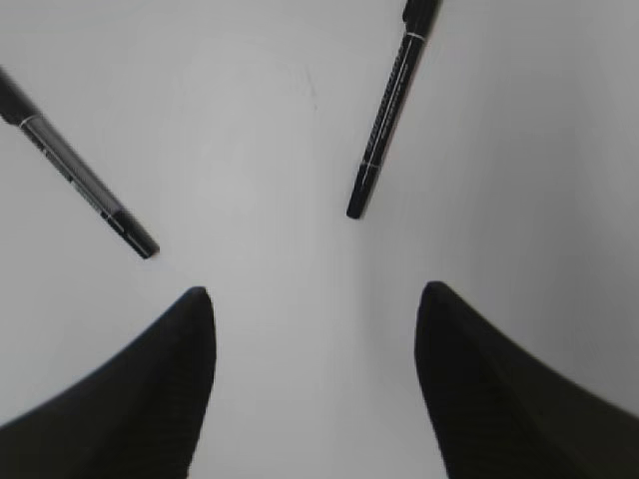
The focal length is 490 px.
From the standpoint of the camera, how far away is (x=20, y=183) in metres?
0.257

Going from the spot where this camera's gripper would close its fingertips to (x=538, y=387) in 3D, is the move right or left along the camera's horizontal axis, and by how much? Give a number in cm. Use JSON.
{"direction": "right", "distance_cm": 3.4}

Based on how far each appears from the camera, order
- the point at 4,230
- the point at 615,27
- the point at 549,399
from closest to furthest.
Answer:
the point at 549,399
the point at 615,27
the point at 4,230

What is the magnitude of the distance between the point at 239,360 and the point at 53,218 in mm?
123

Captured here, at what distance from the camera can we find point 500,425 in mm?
73

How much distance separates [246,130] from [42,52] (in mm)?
110

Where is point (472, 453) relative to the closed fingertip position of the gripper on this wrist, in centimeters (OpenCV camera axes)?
(2.8, 1.5, -3.5)

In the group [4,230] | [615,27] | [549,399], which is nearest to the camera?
[549,399]

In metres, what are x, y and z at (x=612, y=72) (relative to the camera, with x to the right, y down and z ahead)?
(0.138, -0.071, 0.234)

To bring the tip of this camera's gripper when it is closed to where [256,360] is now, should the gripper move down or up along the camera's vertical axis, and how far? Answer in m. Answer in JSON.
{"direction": "down", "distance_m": 0.049}

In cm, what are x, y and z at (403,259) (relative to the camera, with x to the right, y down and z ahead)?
(4.2, 2.0, 25.0)

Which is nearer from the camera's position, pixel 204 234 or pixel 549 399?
pixel 549 399

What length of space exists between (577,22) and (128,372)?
24.5cm

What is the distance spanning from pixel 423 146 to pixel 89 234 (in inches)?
7.01

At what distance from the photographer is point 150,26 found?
244 millimetres

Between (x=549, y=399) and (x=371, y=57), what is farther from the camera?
(x=371, y=57)

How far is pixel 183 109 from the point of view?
9.74 inches

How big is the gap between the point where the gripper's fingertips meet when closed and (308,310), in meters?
0.137

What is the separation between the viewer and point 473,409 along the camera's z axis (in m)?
0.085

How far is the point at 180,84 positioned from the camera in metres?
0.246

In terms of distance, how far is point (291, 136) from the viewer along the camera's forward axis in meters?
0.246

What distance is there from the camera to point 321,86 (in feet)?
0.795

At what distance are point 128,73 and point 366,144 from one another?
0.125 m

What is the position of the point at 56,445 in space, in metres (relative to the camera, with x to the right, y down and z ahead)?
(-0.033, 0.028, 0.062)

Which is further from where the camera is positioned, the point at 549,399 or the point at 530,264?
the point at 530,264

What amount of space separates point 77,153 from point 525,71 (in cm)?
22.7

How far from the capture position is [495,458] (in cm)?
7.5
